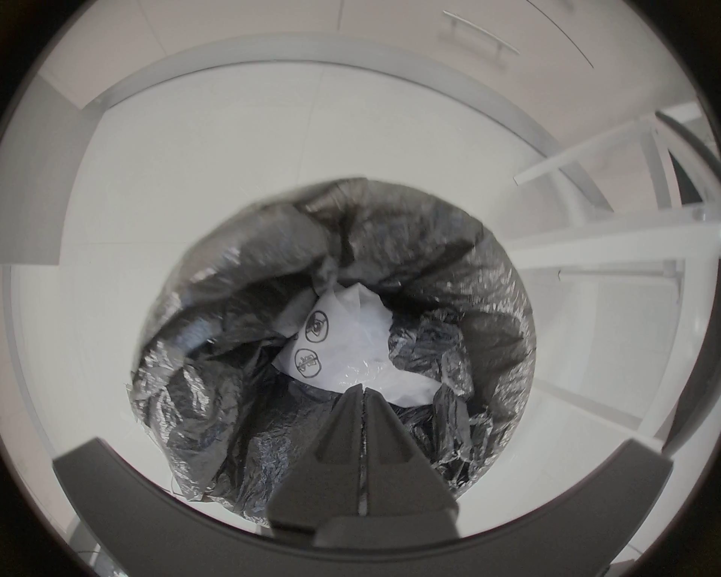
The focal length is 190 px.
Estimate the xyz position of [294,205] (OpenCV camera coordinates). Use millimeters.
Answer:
(-25, -32, 68)

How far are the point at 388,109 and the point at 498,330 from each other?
1.533ft

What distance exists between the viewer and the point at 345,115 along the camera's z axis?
12.12 inches

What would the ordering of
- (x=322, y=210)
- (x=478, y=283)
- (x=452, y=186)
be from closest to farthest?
(x=322, y=210) < (x=478, y=283) < (x=452, y=186)

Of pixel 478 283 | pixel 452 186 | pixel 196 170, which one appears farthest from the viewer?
pixel 452 186

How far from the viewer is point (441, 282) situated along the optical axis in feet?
0.34

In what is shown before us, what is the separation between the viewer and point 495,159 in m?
0.38

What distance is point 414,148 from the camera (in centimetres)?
34.0

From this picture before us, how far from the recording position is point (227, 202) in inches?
10.87

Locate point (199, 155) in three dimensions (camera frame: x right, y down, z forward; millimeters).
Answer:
(-304, -253, 256)

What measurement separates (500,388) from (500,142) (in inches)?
24.62

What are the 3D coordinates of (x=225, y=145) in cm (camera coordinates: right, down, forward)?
(-25.2, -26.6, 26.6)

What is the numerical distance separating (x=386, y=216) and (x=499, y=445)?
17.6 centimetres

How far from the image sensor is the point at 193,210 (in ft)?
0.86

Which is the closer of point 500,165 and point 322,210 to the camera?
point 322,210

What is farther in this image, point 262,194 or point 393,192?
point 262,194

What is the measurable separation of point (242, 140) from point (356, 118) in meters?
0.23

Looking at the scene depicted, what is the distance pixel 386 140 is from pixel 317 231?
14.76 inches

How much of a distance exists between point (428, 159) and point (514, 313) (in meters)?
0.38

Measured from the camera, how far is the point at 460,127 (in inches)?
14.25

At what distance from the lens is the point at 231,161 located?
27.2 centimetres

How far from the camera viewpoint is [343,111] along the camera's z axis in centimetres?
30.6

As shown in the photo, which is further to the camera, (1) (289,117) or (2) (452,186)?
(2) (452,186)
